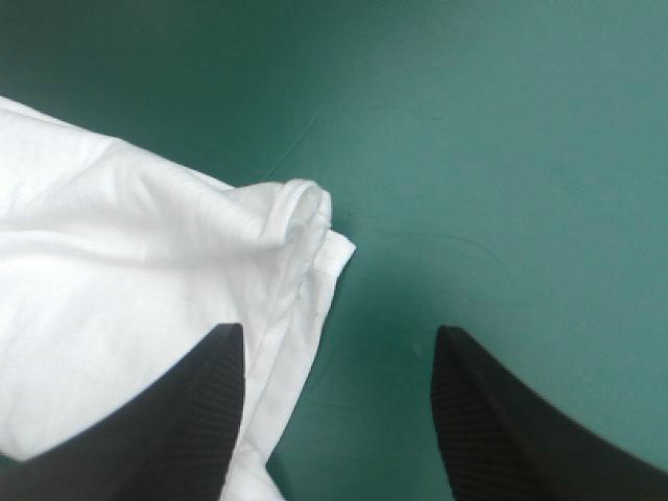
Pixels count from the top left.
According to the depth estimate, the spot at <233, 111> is 25.0 centimeters from the camera.
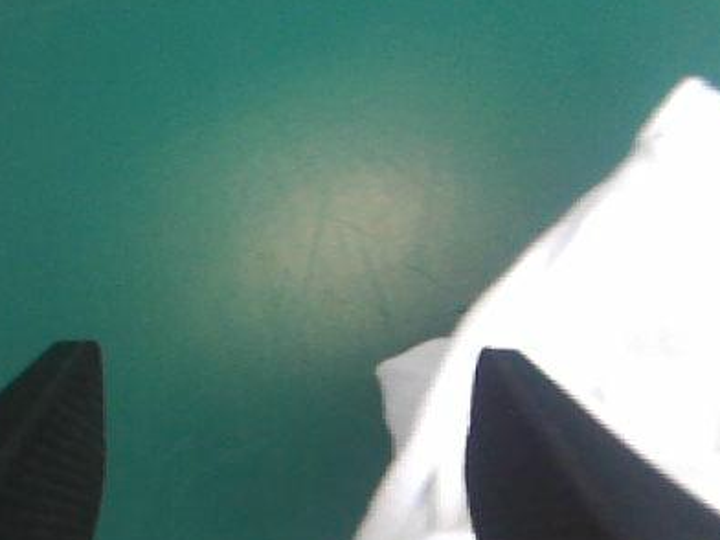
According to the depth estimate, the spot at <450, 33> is 30.5 centimeters from the camera.
